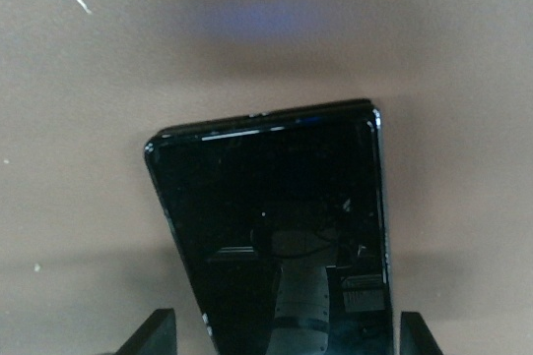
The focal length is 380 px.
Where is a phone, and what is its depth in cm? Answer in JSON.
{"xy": [271, 197], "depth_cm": 12.3}
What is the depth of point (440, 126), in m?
0.121
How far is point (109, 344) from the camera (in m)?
0.162
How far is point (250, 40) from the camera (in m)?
0.108
